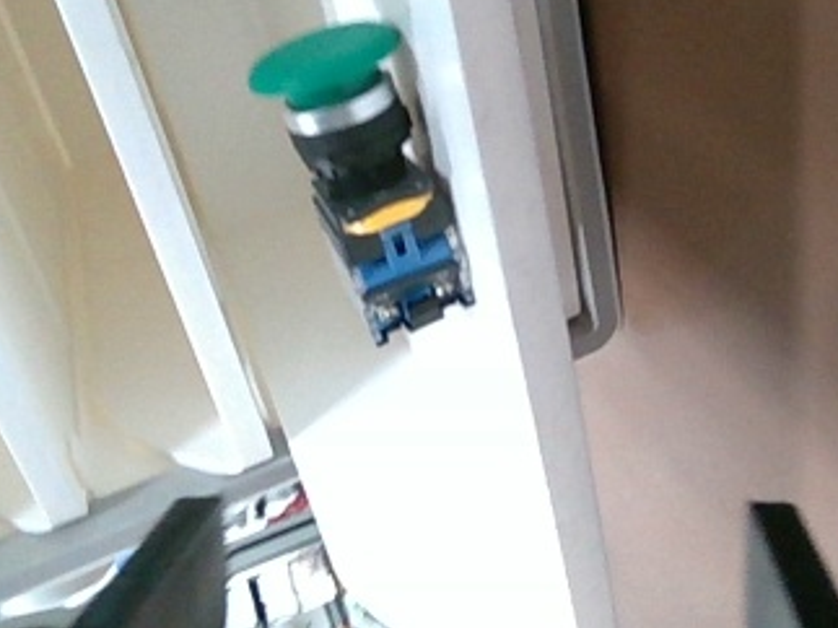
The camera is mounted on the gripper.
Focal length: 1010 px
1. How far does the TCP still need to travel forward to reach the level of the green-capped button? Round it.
about 6 cm
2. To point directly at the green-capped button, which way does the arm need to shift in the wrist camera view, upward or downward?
up
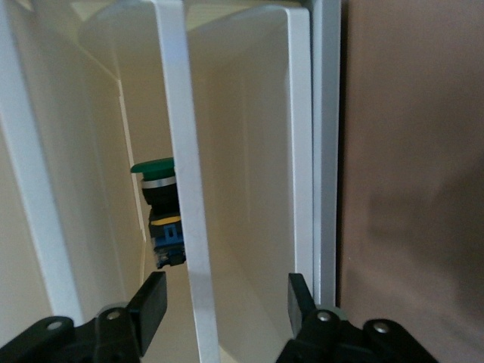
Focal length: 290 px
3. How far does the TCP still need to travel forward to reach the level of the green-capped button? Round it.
about 4 cm
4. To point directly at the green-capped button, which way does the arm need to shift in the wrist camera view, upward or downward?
up
